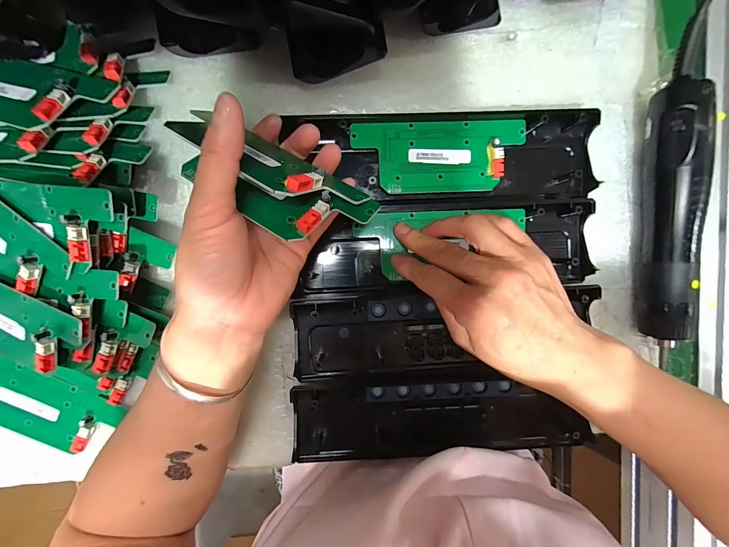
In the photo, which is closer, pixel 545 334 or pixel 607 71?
pixel 545 334

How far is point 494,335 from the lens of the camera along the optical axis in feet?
0.60

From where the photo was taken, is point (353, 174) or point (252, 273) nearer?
point (252, 273)

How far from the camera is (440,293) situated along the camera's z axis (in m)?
0.20

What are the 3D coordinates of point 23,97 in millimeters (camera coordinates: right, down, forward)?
(-228, -117, 205)

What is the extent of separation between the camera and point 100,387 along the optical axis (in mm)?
237

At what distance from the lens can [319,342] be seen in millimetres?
255

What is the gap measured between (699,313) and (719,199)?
0.10m

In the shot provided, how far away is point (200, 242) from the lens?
0.15 m

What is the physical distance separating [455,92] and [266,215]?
0.621ft

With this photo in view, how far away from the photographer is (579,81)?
25.5cm

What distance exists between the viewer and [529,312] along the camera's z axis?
18.2 centimetres

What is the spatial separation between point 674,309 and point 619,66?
0.671 feet

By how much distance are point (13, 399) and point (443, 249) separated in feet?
1.16

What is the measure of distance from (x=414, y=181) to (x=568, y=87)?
0.15 m

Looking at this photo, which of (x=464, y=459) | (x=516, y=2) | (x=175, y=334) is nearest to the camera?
(x=175, y=334)

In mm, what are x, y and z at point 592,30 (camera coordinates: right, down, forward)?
(186, -199, 251)

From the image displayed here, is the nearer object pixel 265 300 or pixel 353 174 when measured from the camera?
pixel 265 300

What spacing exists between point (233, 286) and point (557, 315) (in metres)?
0.19

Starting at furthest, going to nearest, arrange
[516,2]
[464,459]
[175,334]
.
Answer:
[516,2] > [464,459] > [175,334]

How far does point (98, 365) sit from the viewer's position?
20.8 cm

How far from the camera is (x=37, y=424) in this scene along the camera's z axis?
246mm

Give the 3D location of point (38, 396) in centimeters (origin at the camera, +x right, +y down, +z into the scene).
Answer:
(-26.0, 9.8, 24.4)
